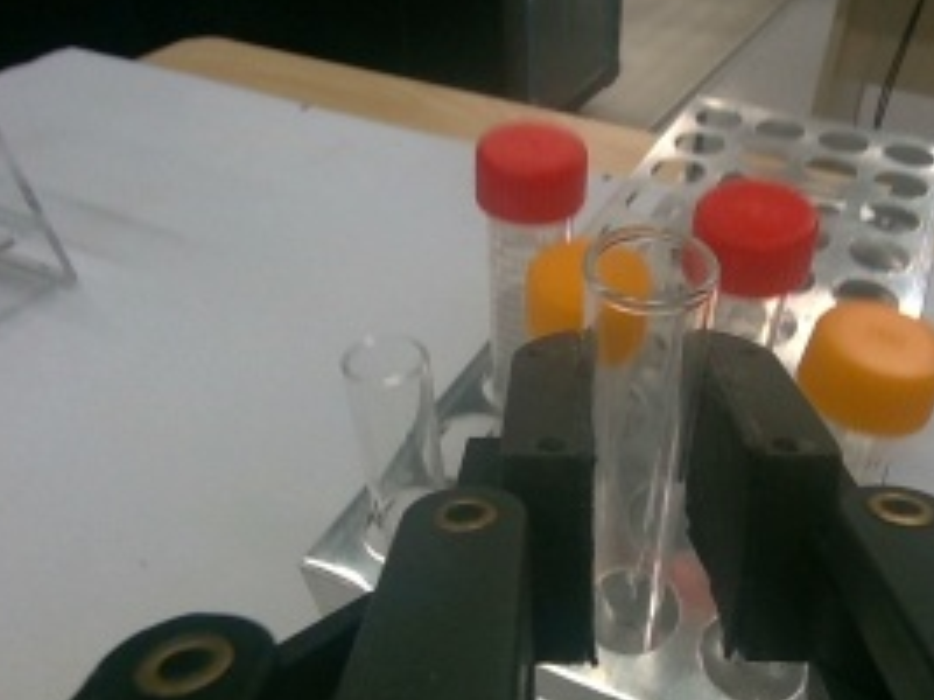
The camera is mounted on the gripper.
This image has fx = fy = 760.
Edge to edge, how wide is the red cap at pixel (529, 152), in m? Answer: 0.020 metres
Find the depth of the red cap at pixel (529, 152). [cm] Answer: 13.8 centimetres
